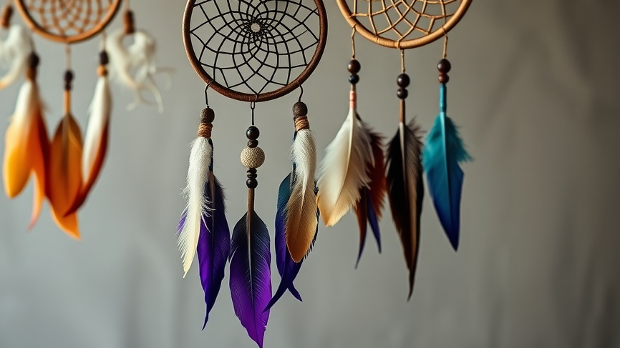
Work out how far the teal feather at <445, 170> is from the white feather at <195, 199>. Approx. 26.8 centimeters
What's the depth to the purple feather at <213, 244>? Approx. 109.7 centimeters
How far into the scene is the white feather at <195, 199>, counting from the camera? Approx. 108.7 centimeters
